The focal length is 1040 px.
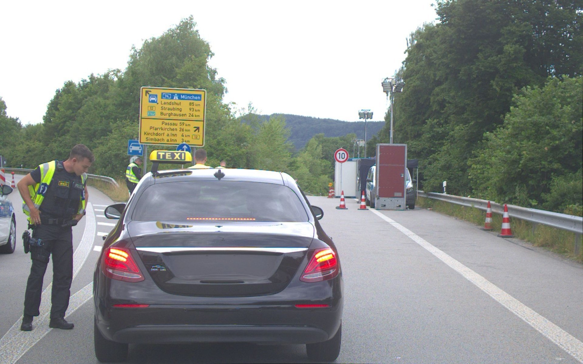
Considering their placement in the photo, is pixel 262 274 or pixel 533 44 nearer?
pixel 262 274

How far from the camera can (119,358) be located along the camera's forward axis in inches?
271

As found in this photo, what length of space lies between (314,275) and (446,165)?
4202cm

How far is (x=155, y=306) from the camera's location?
6.83 metres

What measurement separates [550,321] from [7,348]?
5351 millimetres

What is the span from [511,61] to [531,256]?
23496mm

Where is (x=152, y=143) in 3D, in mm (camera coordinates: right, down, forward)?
(-7557, -1879, 57212)

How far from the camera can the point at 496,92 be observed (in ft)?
143

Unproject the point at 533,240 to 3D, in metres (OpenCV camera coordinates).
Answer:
(5.43, 1.39, 23.15)

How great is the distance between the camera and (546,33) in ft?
137

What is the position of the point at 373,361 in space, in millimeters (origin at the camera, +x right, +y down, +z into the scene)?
(662, 1427, 8161)

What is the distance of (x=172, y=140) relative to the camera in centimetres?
5279

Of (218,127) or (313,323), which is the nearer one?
(313,323)

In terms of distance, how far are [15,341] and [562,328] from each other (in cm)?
513

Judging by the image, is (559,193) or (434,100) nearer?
(559,193)

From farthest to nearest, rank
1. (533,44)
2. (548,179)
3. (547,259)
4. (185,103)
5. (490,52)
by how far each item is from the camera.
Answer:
(185,103) → (490,52) → (533,44) → (548,179) → (547,259)

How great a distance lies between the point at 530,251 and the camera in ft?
66.2

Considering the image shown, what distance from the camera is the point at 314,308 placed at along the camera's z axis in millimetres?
6909

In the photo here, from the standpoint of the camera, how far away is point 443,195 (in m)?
45.4

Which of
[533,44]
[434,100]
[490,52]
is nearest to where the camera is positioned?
[533,44]

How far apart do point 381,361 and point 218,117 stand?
55343 millimetres

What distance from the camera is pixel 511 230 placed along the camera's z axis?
2414 centimetres

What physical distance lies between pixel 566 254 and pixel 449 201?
22835 mm
